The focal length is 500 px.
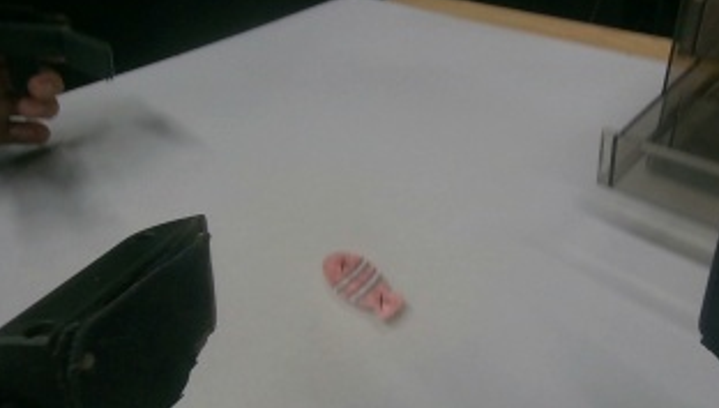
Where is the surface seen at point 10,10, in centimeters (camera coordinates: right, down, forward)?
(-23.9, -13.3, 36.6)

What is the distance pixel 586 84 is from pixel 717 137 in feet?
0.501

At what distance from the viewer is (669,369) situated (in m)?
0.183

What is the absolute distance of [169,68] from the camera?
0.554 meters

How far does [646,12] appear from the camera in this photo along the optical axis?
5.308 feet

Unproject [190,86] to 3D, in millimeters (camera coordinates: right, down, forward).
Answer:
(-162, -113, 500)

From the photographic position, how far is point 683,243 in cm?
23.2

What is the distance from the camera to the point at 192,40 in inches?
26.54

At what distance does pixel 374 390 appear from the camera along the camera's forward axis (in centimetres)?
20.2

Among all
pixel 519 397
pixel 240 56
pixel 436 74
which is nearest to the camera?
pixel 519 397

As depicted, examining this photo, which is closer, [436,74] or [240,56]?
[436,74]

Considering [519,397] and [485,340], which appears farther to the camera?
[485,340]

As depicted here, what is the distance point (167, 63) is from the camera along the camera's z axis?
0.570 meters

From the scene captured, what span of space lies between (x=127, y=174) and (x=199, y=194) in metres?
0.074

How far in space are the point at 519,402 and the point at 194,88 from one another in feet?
1.381

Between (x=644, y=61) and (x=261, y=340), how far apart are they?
0.368m

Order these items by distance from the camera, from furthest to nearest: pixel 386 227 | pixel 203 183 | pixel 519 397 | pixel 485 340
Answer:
pixel 203 183
pixel 386 227
pixel 485 340
pixel 519 397

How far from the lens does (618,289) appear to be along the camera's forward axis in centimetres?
21.8

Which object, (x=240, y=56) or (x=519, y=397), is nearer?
(x=519, y=397)

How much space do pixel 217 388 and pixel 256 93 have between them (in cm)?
30.4

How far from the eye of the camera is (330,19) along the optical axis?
612 mm

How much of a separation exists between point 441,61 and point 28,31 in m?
0.314

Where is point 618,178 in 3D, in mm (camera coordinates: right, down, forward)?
(118, -12, 218)
